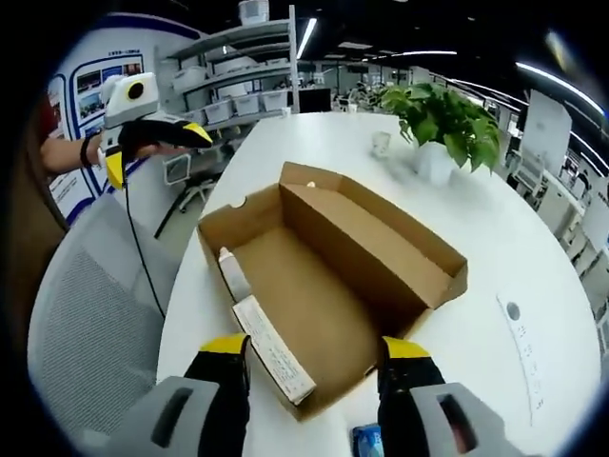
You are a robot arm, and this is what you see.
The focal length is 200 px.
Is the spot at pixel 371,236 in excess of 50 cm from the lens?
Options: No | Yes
No
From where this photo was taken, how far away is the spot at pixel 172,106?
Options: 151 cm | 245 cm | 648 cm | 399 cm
151 cm
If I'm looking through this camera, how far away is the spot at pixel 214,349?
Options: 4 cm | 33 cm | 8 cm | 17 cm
8 cm
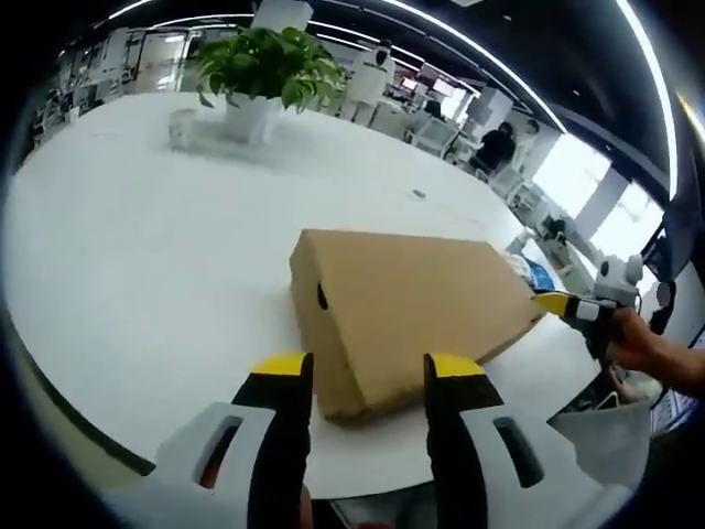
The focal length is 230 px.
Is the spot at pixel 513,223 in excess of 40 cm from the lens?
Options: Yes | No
Yes
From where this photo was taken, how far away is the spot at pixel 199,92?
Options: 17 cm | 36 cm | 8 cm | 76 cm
36 cm
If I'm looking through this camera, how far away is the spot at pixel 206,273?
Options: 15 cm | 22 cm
22 cm
